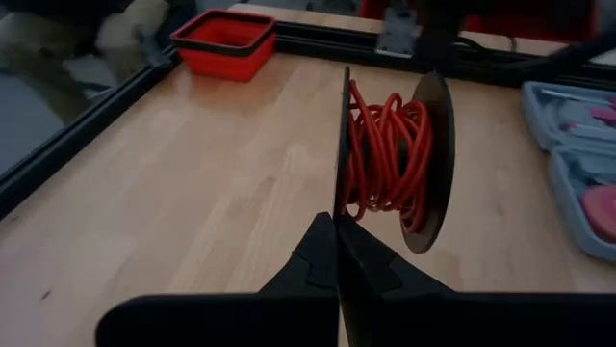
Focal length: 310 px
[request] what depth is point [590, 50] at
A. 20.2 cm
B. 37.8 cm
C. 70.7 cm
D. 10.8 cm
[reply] B
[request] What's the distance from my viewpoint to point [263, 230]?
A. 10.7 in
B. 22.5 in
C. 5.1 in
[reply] A
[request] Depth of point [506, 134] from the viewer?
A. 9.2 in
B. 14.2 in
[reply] B
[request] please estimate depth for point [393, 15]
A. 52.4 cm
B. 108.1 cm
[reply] A
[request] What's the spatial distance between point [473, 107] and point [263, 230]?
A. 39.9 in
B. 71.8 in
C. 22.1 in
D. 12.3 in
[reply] D
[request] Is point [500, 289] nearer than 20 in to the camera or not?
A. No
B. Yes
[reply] B
